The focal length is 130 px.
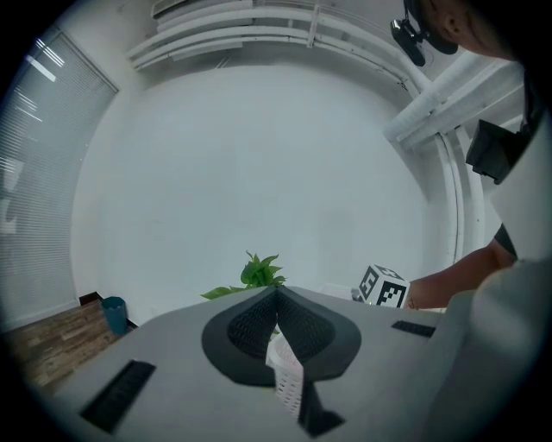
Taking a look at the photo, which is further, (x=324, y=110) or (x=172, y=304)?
(x=324, y=110)

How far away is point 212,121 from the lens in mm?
733

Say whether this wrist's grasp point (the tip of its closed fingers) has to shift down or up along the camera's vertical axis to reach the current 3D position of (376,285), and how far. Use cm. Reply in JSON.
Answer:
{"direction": "down", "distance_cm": 5.9}

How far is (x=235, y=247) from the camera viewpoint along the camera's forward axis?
0.692 metres

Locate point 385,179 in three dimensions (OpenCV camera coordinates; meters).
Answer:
(0.780, -0.298, 0.742)

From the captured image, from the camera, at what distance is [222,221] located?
69.8 cm

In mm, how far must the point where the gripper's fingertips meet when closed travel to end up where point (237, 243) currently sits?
626

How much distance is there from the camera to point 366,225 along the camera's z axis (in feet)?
2.353

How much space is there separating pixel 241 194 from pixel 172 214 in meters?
0.465

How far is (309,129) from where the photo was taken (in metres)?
0.744

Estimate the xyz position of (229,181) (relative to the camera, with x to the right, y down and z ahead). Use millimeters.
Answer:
(-263, -232, 711)

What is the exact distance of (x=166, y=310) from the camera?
0.657m

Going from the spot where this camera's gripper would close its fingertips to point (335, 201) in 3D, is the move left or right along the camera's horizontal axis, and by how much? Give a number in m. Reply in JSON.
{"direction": "right", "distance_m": 0.348}

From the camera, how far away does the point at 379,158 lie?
29.57 inches

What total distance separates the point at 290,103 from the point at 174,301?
1.618 m

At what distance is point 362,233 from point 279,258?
530 mm

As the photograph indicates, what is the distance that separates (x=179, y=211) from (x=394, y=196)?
4.761 feet

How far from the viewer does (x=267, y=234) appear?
2.298 ft

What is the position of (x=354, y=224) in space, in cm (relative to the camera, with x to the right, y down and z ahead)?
(47.4, 1.3, 71.6)

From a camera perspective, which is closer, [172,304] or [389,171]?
[172,304]

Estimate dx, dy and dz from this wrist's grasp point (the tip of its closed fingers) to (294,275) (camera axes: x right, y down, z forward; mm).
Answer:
(99, 249, 582)

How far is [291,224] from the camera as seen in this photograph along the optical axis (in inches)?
27.81

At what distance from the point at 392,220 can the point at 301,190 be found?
0.692m

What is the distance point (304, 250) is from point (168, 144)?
1.200 m
